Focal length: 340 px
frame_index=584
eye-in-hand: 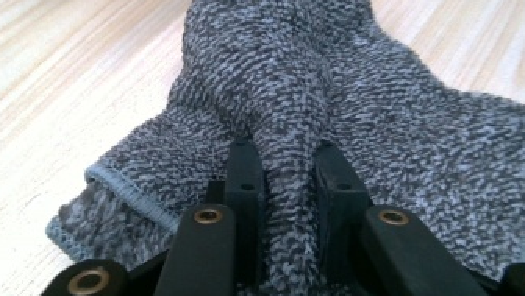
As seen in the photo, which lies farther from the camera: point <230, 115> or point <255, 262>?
point <230, 115>
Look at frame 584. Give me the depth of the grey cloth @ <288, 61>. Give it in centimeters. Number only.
10.7
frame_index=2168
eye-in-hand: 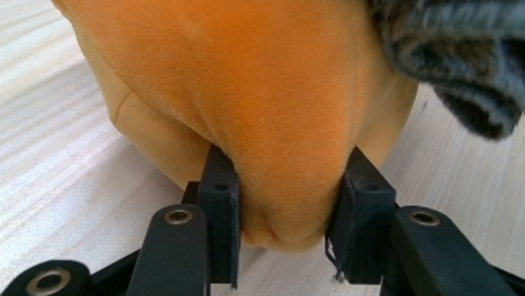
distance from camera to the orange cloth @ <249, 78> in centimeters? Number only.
7.3
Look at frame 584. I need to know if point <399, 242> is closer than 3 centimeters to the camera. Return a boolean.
false
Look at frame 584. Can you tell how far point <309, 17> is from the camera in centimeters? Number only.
13.1
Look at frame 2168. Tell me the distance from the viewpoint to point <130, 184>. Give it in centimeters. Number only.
14.5
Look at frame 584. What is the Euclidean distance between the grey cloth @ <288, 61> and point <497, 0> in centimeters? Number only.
11.6
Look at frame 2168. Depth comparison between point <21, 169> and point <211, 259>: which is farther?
point <21, 169>
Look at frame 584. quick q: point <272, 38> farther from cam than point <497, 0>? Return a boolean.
false
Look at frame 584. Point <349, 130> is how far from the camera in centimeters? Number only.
11.5
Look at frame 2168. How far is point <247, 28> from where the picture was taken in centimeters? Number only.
7.1
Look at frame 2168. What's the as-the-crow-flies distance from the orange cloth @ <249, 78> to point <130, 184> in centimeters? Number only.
9.6
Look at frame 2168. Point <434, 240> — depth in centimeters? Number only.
6.4
